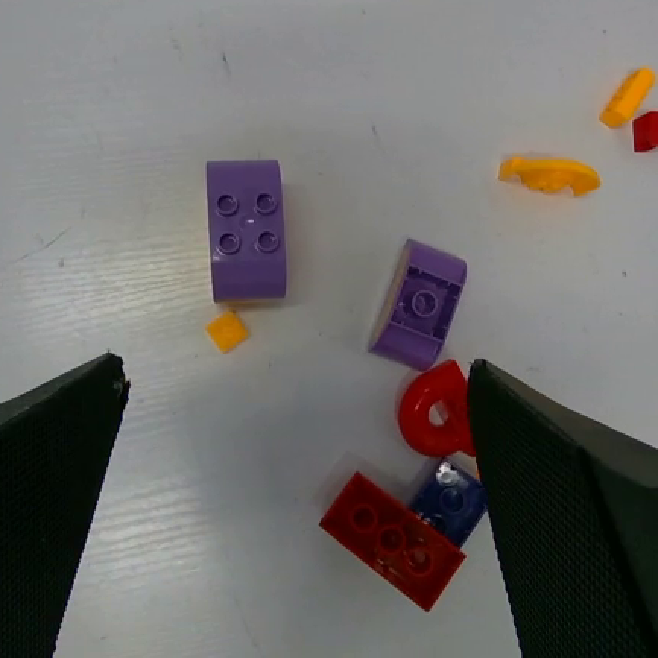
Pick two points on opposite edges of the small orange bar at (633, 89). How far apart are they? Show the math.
Actual size ≈ 3.7 cm
Endpoints: (609, 127), (647, 68)
Size in pixels = √((647 − 609)² + (127 − 68)²) = 70 px
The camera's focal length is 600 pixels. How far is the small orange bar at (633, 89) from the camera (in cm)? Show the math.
Depth = focal length × actual size ÷ size in pixels = 600 × 3.7 ÷ 70 = 31.7 cm
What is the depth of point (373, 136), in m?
0.319
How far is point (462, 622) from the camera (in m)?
0.312
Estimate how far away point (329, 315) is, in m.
0.310
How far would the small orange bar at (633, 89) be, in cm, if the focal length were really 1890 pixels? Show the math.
Depth = focal length × actual size ÷ size in pixels = 1890 × 3.7 ÷ 70 = 99.9 cm
